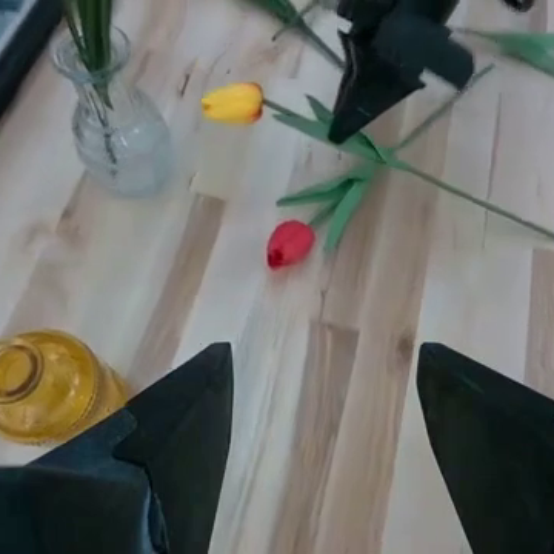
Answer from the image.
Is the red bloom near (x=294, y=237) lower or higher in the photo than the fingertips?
The red bloom near (x=294, y=237) is higher in the photo.
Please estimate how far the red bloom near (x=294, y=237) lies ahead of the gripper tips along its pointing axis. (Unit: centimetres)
Looks like 28.0 centimetres.
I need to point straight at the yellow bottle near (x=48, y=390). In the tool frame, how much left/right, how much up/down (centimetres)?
Move 13.2 centimetres to the left and 8.6 centimetres down.
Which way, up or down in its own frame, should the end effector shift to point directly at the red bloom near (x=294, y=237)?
For pointing at the red bloom near (x=294, y=237), the required vertical shift in the gripper frame is down.
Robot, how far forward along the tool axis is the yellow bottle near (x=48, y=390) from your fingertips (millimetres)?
Approx. 127 millimetres.
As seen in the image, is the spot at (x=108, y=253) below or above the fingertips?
The spot at (x=108, y=253) appears above the fingertips in the image.
